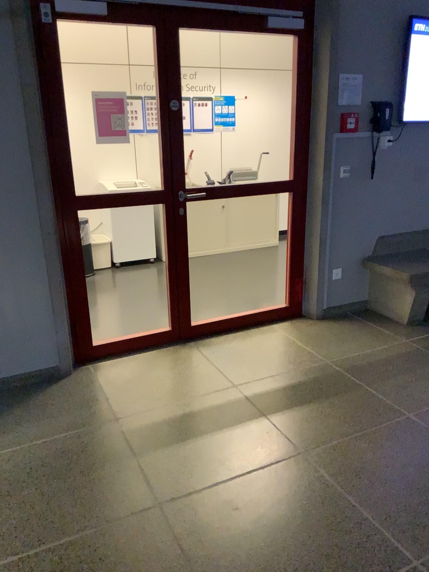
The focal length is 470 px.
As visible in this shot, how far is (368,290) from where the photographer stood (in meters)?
3.92

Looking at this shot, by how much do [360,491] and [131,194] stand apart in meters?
2.09

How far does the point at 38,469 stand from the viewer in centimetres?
216

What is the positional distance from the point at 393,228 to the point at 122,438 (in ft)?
9.16

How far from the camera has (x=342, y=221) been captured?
3.70 metres

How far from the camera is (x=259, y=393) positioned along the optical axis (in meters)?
2.76

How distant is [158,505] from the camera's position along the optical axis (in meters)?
1.95

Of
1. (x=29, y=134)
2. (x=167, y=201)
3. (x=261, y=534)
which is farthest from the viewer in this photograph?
(x=167, y=201)

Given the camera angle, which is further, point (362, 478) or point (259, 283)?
point (259, 283)

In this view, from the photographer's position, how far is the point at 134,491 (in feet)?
6.63

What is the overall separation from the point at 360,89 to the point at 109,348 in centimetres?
257

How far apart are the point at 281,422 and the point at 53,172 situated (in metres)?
1.90

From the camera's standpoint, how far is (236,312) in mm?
3648

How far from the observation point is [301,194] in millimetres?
3557

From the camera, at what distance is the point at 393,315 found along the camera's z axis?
369cm

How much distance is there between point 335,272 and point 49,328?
2.21 meters

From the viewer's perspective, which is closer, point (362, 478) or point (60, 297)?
point (362, 478)

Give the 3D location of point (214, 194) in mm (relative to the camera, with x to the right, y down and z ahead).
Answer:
(6, -594, 3293)

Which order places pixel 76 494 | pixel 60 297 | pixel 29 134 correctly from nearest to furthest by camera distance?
pixel 76 494 < pixel 29 134 < pixel 60 297

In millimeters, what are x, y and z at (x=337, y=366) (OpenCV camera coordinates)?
(798, 559, 3049)

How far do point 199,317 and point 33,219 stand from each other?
1.56 meters

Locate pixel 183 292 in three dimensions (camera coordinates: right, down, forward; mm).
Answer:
(-215, 92, 3354)

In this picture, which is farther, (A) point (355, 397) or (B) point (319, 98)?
(B) point (319, 98)
